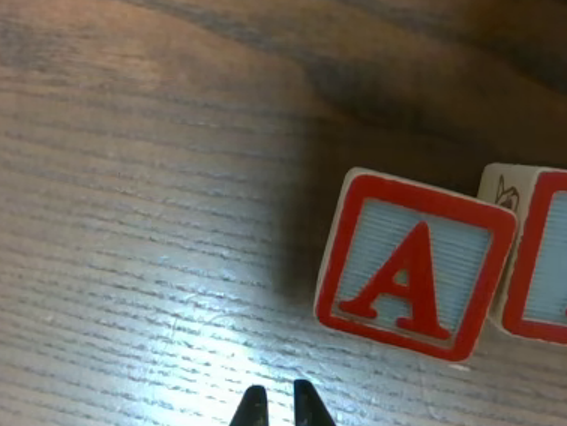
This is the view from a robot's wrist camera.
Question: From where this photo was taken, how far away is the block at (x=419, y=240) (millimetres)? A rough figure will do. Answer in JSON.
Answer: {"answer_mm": 84}

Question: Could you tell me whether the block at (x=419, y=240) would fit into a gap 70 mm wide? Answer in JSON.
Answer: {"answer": true}

